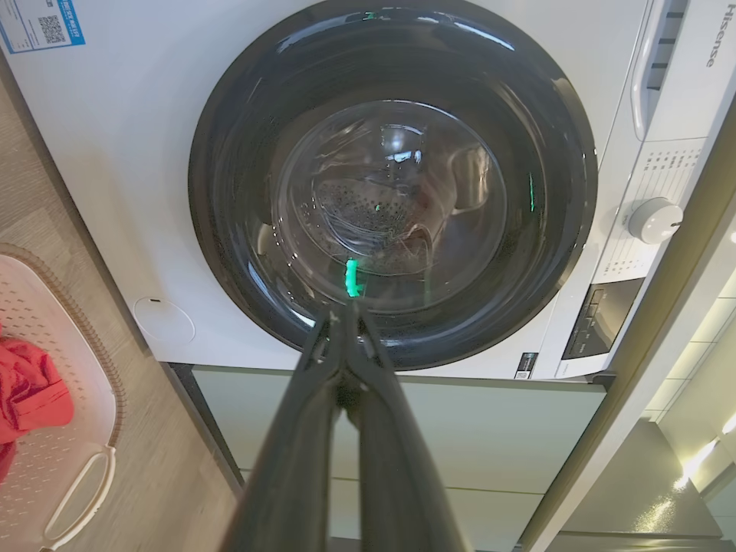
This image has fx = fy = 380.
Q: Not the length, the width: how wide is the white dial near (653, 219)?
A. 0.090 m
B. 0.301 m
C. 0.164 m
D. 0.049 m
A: D. 0.049 m
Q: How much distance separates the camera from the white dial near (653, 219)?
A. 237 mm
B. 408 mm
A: B. 408 mm
